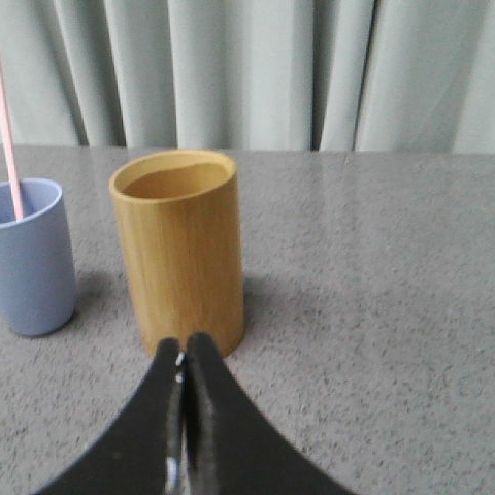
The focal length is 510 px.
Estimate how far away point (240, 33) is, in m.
0.648
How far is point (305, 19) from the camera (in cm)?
59.9
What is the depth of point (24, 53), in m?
0.730
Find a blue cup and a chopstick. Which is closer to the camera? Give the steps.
Blue cup: pixel (19, 257), depth ~ 35.2 cm
Chopstick: pixel (5, 124), depth ~ 39.9 cm
Depths: 35.2 < 39.9
Closer to the camera: blue cup
